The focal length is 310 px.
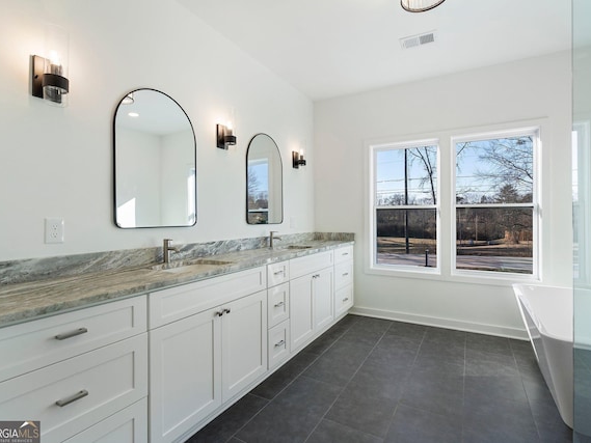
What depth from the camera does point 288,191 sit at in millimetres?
3644

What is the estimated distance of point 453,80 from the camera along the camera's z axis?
3357 millimetres

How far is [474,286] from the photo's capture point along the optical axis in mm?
3292

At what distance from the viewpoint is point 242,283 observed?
206 cm

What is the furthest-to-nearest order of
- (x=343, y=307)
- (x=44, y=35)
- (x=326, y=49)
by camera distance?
(x=343, y=307), (x=326, y=49), (x=44, y=35)

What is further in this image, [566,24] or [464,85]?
[464,85]

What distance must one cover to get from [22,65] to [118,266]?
1.10 metres

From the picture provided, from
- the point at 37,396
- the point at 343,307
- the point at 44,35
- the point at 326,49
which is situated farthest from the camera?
the point at 343,307

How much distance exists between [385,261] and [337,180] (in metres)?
1.24

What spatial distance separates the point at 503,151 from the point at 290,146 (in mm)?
2361

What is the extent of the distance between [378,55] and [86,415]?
339 centimetres

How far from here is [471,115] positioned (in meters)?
3.28

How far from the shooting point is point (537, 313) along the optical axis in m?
2.57

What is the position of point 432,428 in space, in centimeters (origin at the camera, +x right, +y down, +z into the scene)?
(81, 123, 179)

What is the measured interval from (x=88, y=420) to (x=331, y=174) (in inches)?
136

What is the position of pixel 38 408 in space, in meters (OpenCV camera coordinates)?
(-0.90, 0.65, 1.11)

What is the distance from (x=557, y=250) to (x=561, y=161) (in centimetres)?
87

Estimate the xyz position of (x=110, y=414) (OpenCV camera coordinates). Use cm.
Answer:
(-77, 80, 131)

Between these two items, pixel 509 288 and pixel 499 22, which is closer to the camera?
pixel 499 22

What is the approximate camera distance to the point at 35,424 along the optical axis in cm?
110

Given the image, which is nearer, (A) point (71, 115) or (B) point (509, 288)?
(A) point (71, 115)

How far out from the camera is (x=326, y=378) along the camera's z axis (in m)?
2.37

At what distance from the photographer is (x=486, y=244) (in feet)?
10.9
